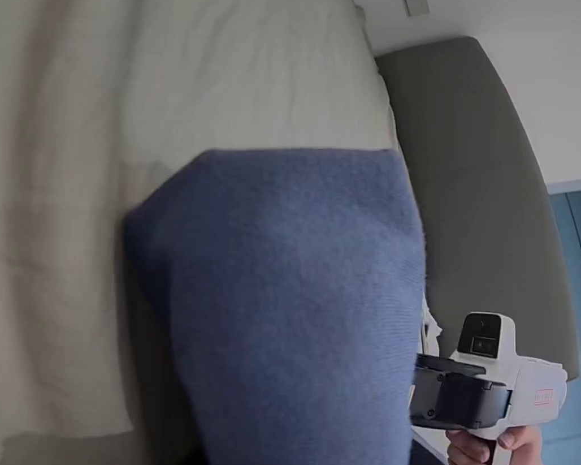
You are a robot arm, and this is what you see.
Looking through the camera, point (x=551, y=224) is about 0.81 m away.
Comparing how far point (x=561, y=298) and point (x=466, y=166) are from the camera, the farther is point (x=466, y=166).
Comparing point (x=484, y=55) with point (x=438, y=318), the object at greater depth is point (x=484, y=55).
